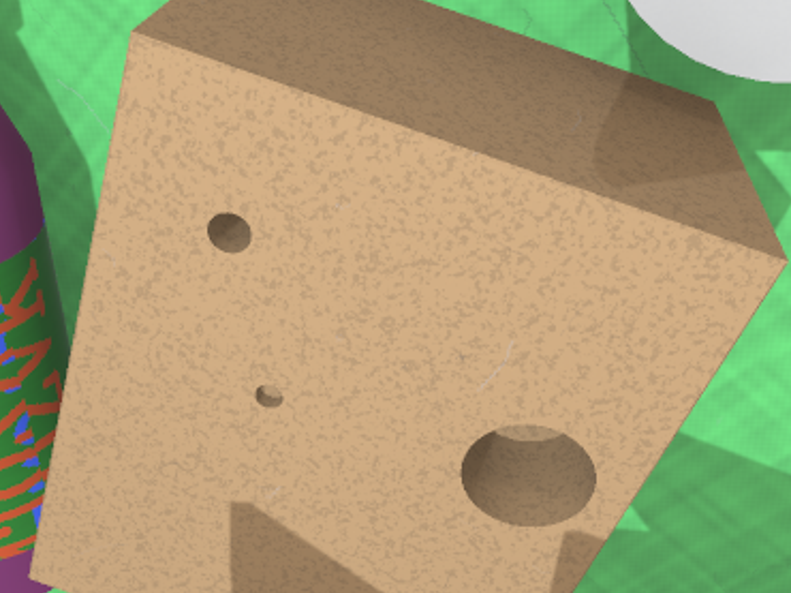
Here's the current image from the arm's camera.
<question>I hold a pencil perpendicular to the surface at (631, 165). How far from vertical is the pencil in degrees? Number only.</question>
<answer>90</answer>
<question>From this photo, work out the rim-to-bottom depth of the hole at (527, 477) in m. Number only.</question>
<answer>0.02</answer>
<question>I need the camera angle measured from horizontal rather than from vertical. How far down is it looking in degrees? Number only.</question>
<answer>59</answer>
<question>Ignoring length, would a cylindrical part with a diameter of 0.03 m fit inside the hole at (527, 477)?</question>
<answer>No</answer>
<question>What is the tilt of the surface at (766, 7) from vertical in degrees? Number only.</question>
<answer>90</answer>
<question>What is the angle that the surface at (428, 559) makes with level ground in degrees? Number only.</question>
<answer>0</answer>
